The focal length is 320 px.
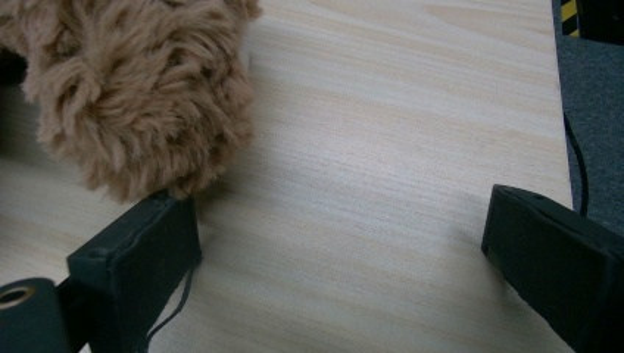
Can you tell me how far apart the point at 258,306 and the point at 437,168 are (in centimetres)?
7.7

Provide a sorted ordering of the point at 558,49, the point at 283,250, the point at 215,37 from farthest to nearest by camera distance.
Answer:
the point at 558,49
the point at 283,250
the point at 215,37

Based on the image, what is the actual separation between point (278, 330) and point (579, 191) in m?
1.016

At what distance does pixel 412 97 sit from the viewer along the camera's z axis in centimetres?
13.0

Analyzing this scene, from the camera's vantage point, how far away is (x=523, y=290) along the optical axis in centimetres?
7.6

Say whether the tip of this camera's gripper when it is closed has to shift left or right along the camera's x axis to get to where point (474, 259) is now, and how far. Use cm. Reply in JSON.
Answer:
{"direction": "right", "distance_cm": 4.3}

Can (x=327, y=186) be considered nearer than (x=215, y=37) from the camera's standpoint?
No

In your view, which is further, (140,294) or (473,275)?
(473,275)

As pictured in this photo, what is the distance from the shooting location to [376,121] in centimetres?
12.5

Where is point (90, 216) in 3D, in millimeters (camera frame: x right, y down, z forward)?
(-76, 14, 109)

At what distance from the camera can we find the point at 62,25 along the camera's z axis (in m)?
0.074

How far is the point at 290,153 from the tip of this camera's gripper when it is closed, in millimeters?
23

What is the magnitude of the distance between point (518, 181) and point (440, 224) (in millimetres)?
34

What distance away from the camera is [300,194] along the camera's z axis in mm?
112

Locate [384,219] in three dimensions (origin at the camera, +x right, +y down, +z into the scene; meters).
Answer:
(0.025, 0.015, 0.107)

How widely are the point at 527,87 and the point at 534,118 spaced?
0.051 ft

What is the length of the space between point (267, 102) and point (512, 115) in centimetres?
9.7

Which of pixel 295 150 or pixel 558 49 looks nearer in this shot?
pixel 295 150

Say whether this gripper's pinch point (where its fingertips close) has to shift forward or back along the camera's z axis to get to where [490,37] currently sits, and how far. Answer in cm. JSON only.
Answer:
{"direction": "forward", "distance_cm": 3.2}

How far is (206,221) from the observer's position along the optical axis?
10.8 cm

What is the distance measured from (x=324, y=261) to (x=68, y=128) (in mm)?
77

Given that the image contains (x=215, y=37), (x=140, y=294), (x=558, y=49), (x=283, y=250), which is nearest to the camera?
(x=140, y=294)

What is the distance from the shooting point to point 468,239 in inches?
4.11

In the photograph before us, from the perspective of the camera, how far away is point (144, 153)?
3.13 inches

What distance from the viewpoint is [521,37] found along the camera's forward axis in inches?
5.69

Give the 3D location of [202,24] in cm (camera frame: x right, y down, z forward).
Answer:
(-2.7, -3.8, 8.0)

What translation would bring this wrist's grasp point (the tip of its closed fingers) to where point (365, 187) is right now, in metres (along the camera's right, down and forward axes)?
(0.010, -0.003, 0.000)
